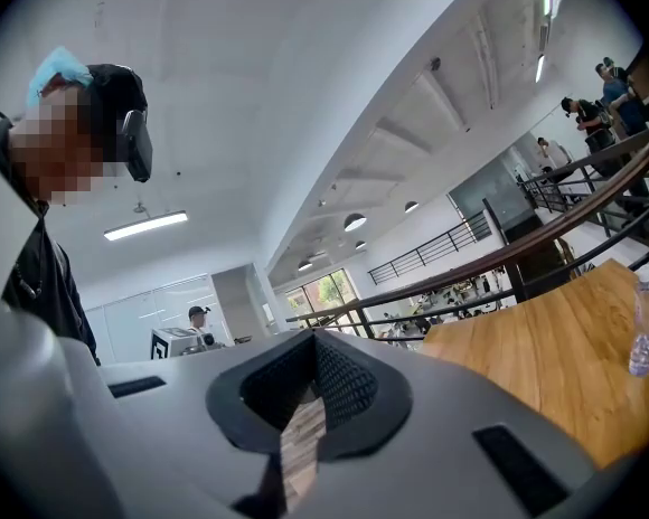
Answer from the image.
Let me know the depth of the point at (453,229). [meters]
Approx. 4.82 meters
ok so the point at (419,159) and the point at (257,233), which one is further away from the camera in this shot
The point at (419,159)
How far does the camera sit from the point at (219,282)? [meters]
Approx. 2.99 meters
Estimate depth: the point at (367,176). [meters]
Approx. 4.32 meters
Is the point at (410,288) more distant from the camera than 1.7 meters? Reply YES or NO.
NO
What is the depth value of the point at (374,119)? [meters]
Approx. 0.89 meters
